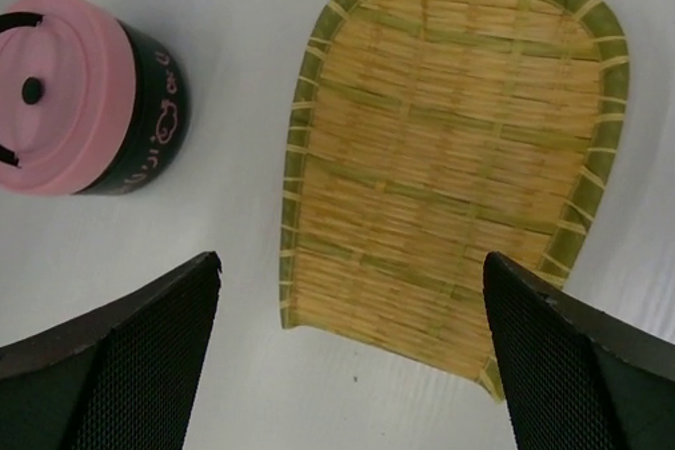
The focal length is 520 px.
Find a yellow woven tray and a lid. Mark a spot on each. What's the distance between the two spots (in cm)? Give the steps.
Yellow woven tray: at (458, 115), depth ≈ 29.0 cm
Lid: at (58, 79), depth ≈ 30.0 cm
Gap across the image ≈ 23.0 cm
Depth gap = 30.0 − 29.0 = 1.0 cm
Total distance = √(gap across the image² + depth gap²) = √(23.0² + 1.0²) = 23.0 cm
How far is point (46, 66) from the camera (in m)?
0.304
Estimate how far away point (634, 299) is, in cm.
26.3
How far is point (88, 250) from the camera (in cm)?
37.8
